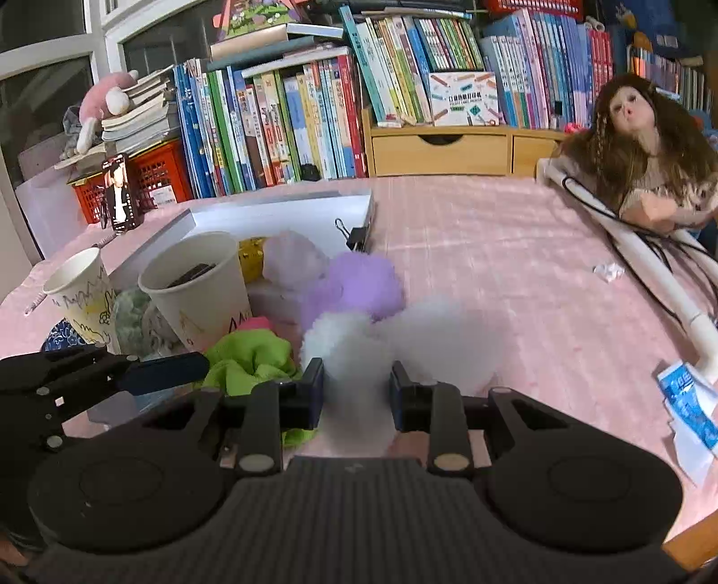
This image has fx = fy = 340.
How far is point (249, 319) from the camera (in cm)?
21.2
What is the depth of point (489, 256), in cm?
32.1
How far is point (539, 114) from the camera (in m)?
0.469
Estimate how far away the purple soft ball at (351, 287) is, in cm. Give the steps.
Actual size ≈ 7.1 cm
Opposite edges: (301, 295), (399, 280)
Size in the image = √((399 - 301)² + (295 - 280)²) = 99 px
Distance from the camera = focal length · actual size / size in the image = 340 · 7.1 / 99 = 24.4 cm
